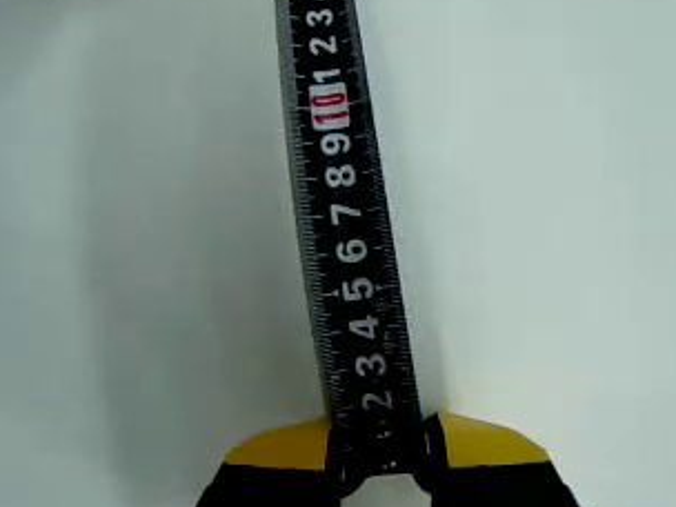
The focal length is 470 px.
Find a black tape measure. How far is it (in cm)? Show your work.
Location: (336, 179)
Endpoints: (292, 172), (380, 158)
Apparent span = sqrt((380 - 292)^2 + (172 - 158)^2) = 89 px
Real span: about 2.2 cm
Depth = focal length * real span / apparent span = 470 * 2.2 / 89 = 11.6 cm
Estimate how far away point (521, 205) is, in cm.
13.4
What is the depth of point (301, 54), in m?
0.123
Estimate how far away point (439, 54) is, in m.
0.142
